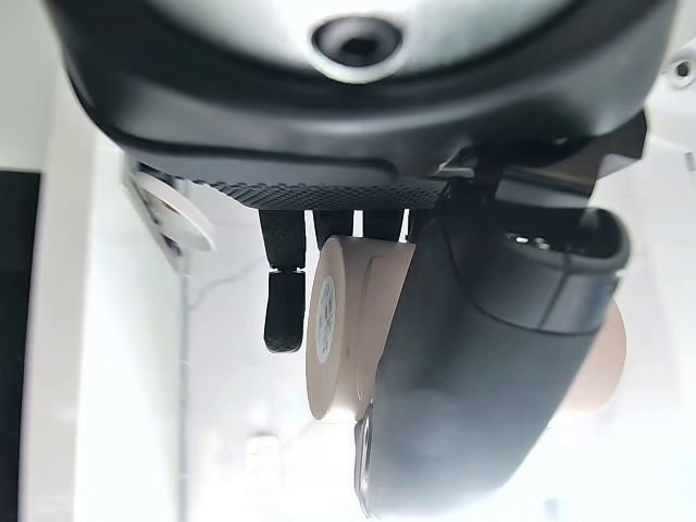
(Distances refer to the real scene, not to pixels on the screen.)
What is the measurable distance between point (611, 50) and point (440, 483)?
0.089 m

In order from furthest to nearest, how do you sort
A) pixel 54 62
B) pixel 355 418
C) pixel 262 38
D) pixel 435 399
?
pixel 54 62
pixel 355 418
pixel 435 399
pixel 262 38

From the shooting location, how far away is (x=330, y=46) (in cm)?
4.1

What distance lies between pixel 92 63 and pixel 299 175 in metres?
0.031

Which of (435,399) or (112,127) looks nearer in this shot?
(112,127)

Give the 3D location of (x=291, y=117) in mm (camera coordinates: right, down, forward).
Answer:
(-11, -23, 49)

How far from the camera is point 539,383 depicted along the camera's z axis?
0.061m

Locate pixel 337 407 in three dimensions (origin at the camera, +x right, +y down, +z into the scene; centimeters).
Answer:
(-0.8, 4.2, 10.3)

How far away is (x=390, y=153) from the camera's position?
5.5 cm

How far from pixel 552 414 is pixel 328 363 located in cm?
6.8

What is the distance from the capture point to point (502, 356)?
0.198 feet

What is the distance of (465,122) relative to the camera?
50 millimetres

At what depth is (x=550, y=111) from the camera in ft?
0.163

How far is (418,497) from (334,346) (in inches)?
1.87

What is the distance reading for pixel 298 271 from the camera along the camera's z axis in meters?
0.159

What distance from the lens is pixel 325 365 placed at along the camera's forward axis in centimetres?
11.8

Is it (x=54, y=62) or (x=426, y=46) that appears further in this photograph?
(x=54, y=62)

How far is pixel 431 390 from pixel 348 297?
4.2 cm

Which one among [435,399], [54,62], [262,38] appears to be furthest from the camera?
[54,62]

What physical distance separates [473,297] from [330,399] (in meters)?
0.068

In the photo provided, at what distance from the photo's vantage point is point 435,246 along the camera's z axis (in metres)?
0.061

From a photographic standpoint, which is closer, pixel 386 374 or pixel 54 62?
pixel 386 374

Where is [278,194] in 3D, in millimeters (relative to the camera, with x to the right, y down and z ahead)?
(-25, -23, 96)
